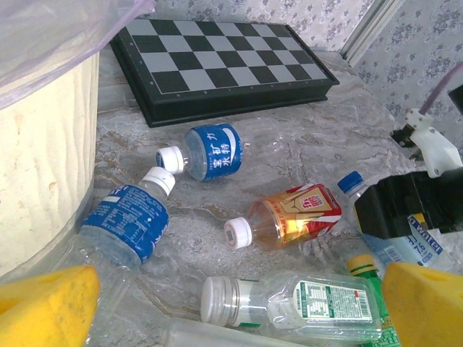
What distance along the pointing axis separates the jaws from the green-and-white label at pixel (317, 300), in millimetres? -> 108mm.
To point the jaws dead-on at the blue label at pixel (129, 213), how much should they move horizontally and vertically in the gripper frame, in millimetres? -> 90mm to the left and 58mm down.
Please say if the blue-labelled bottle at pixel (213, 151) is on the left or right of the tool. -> Left.
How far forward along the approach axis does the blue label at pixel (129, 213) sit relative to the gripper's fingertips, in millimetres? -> 126mm.
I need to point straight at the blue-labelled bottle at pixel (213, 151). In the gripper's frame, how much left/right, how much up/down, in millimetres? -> 27mm to the left and 38mm down.
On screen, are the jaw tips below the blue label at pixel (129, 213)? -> Yes.
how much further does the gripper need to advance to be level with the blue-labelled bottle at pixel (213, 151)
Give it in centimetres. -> 21.7cm.
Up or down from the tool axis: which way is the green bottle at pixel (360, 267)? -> Down.
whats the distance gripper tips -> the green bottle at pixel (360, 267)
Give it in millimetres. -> 271mm.
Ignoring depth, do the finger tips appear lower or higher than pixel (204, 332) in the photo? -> Higher.
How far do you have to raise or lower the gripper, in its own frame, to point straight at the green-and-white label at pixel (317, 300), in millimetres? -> 136mm down.
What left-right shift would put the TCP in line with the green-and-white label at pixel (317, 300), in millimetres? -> 70mm to the right.
